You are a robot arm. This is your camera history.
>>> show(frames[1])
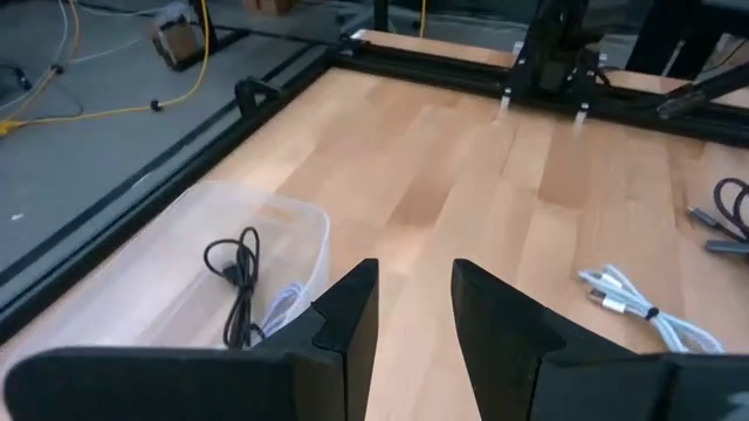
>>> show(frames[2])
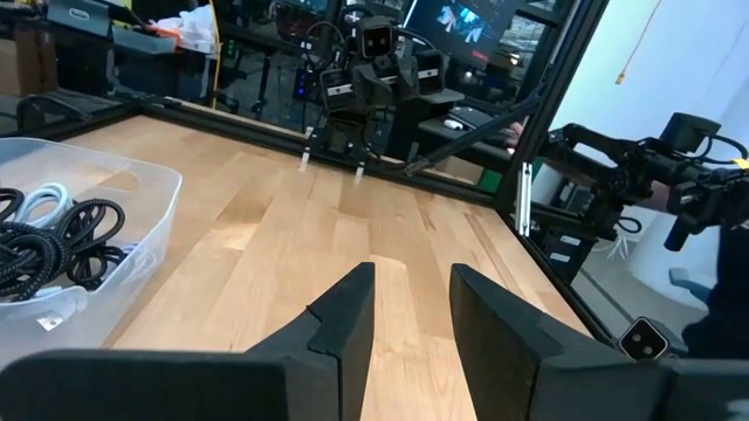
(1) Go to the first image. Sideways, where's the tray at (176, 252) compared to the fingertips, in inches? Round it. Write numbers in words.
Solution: Left: nine inches.
